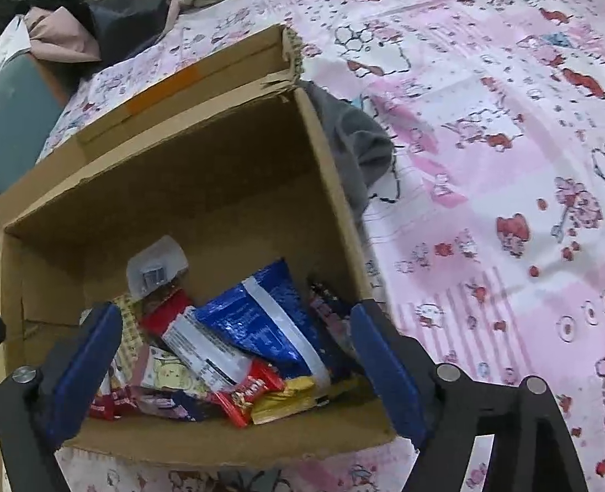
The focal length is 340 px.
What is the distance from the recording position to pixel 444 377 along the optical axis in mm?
80

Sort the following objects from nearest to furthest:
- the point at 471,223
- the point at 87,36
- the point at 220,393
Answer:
the point at 220,393 < the point at 471,223 < the point at 87,36

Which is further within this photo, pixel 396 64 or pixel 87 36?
pixel 87 36

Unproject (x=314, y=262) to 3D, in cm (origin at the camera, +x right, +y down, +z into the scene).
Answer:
(0.9, 1.2, 24.9)

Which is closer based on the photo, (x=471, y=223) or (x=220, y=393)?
(x=220, y=393)

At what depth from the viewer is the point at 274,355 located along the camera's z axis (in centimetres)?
20.1

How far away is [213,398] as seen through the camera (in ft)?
0.722

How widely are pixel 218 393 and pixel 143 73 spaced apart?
65.4 cm

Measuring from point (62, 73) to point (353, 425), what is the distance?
103.1 centimetres

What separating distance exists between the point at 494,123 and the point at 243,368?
11.42 inches

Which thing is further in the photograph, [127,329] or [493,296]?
[127,329]

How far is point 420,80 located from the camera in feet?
1.029

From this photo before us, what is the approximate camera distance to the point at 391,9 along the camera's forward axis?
39.2 cm

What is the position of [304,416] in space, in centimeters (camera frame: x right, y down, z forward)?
(0.6, 10.7, 19.7)

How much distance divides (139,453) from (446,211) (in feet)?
0.879

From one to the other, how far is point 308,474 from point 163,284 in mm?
191

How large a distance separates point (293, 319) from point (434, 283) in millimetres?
105

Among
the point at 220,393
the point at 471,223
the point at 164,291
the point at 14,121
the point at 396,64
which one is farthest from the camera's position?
the point at 14,121

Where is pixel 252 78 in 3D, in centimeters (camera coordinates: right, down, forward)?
(-4.7, -17.4, 32.1)

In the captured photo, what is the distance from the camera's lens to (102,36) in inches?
24.55

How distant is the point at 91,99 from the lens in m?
0.610

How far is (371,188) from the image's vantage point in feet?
0.950

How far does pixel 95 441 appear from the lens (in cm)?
17.7
